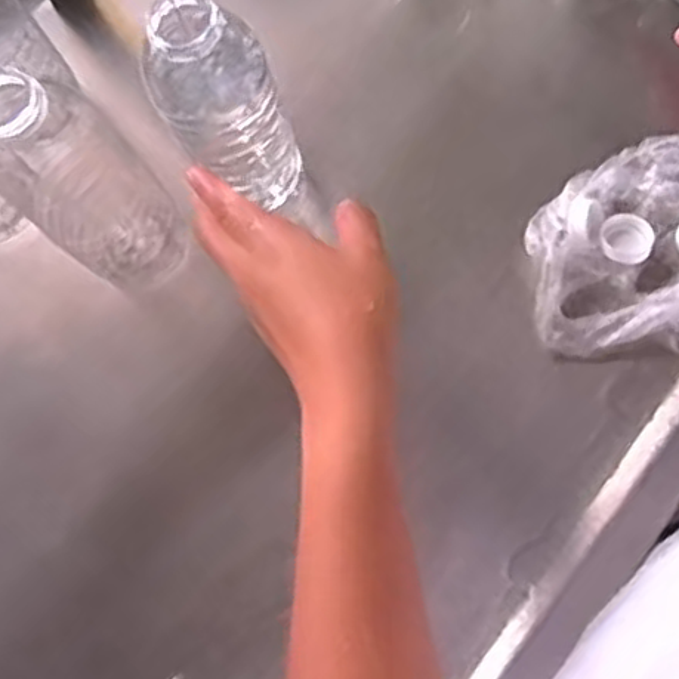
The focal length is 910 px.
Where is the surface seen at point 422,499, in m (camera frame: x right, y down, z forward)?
(0.049, 0.089, 0.539)

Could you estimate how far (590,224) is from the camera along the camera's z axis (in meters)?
0.539

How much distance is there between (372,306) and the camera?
417mm

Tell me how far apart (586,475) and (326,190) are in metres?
0.238

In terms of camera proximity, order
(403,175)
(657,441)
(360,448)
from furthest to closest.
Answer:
(403,175), (657,441), (360,448)

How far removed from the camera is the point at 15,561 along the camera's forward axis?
1.768ft

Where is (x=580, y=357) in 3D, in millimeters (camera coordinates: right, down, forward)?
(147, 10, 547)

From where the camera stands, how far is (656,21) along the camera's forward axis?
58.3cm

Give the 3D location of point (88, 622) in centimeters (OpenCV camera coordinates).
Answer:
(-13.2, 14.7, 53.4)

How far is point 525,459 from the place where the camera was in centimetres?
53.8

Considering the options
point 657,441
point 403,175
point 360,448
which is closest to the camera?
point 360,448

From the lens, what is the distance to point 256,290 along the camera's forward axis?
441 millimetres

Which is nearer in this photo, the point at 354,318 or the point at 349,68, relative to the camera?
the point at 354,318

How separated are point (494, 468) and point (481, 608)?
0.074 meters

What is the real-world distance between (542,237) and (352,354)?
182 millimetres

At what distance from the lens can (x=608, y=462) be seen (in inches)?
20.91

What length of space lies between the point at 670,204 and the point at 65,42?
44.8cm

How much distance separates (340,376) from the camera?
0.413 meters

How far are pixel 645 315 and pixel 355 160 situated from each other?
207 mm

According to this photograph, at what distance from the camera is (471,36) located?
23.80 inches

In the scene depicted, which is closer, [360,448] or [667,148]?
[360,448]
